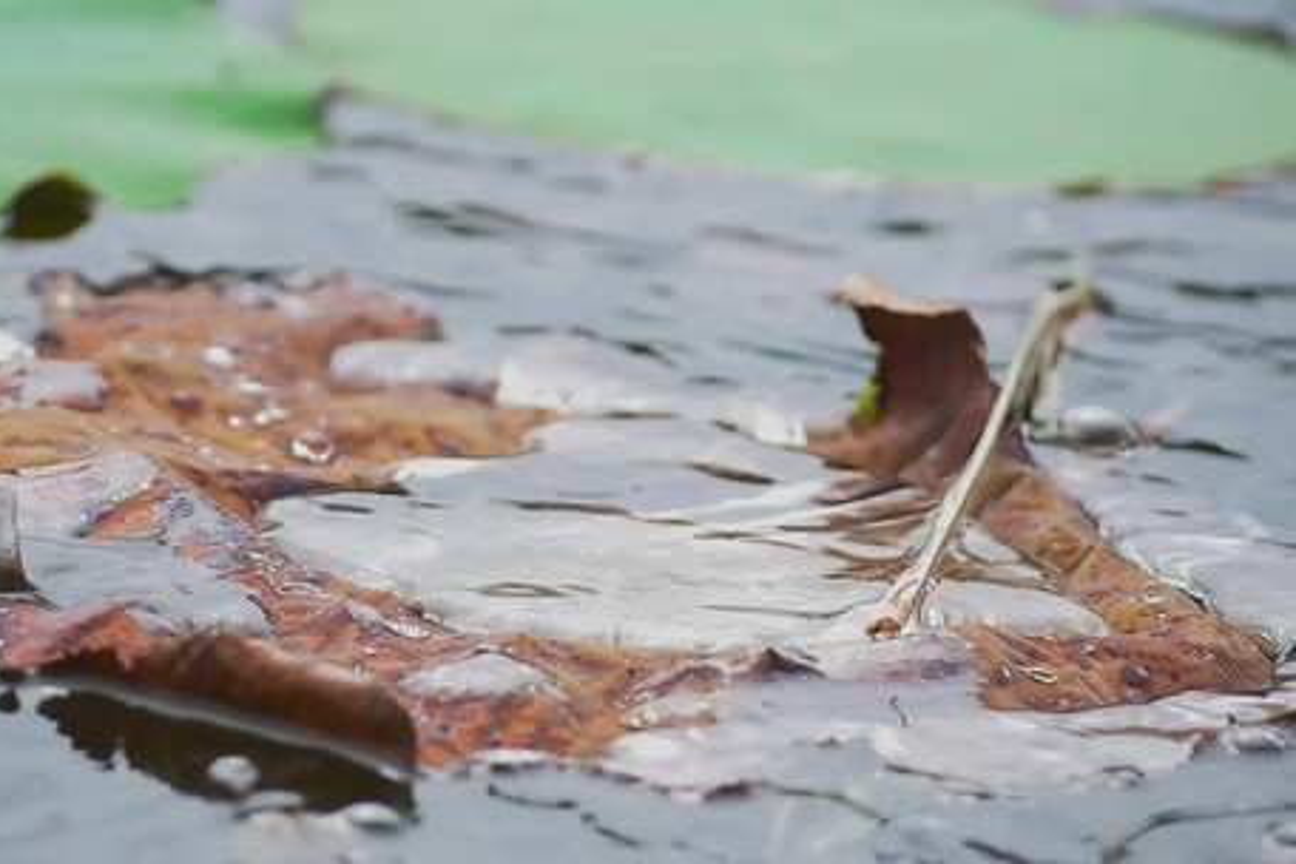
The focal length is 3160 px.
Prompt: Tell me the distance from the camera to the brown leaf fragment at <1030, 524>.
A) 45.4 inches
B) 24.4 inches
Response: B

